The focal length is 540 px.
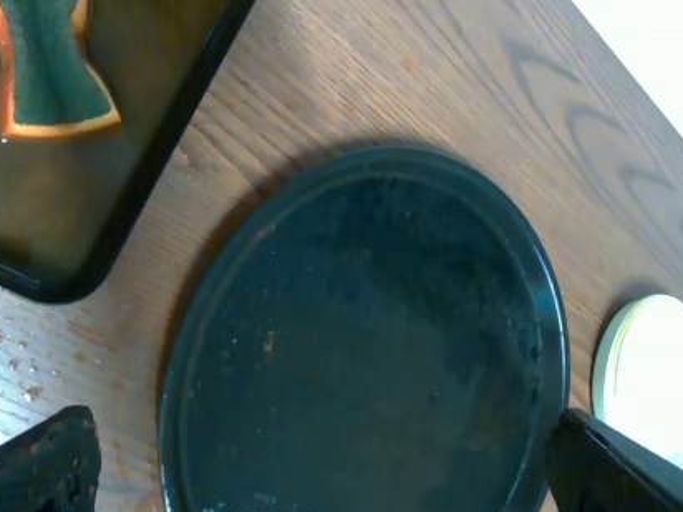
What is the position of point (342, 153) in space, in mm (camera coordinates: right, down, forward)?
(0, -73, 381)

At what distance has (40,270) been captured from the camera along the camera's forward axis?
276 millimetres

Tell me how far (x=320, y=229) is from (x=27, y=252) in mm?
177

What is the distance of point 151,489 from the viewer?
31.0 centimetres

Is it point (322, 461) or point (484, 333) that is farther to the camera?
point (484, 333)

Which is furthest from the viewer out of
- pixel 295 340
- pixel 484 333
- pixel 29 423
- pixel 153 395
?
pixel 484 333

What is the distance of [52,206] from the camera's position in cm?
27.9

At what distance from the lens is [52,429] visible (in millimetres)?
81

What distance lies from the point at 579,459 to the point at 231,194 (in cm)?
28.1

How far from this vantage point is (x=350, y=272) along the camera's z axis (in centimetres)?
38.1

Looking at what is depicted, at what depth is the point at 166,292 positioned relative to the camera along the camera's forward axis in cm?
31.4

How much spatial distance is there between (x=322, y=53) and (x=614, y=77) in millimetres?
352

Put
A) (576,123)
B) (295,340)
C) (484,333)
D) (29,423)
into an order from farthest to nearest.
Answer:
(576,123), (484,333), (295,340), (29,423)

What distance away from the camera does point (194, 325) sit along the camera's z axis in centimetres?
31.5

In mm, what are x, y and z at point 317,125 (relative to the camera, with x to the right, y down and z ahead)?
(-17, -91, 370)

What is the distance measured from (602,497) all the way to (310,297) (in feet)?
0.949

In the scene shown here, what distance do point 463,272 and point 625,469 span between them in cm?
37.1

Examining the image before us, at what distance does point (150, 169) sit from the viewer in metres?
0.301

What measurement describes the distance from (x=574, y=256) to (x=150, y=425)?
0.409 metres

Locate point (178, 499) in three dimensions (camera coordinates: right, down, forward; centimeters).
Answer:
(-9.4, 14.0, 30.8)

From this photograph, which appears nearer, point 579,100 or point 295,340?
point 295,340

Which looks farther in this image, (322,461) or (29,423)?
(322,461)

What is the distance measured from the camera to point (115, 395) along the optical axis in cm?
29.9
